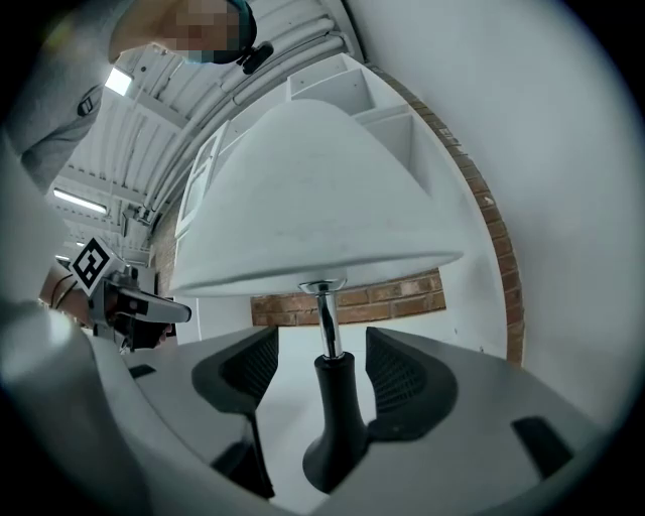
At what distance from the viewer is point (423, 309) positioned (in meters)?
0.41

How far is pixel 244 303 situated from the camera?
56.2 centimetres

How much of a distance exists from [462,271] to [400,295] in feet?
0.78

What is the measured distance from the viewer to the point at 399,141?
0.30 meters

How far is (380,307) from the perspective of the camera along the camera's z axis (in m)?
0.47

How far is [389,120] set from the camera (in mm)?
247

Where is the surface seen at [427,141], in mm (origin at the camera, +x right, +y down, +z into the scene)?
(204, -222, 221)

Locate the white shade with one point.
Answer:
[301,201]

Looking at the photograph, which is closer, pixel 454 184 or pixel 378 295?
pixel 454 184

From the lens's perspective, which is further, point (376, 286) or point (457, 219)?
point (376, 286)

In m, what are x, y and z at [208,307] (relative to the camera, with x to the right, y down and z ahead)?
(-0.382, 0.175, 0.417)

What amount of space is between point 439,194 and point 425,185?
75 millimetres

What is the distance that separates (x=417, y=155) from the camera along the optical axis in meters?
0.29

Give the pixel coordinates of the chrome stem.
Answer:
(326,312)

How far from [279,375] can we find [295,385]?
0.08 meters

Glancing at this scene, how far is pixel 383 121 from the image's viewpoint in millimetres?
251

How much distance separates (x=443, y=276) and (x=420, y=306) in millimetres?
132

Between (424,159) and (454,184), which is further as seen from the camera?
(424,159)

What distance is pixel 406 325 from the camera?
1.211ft
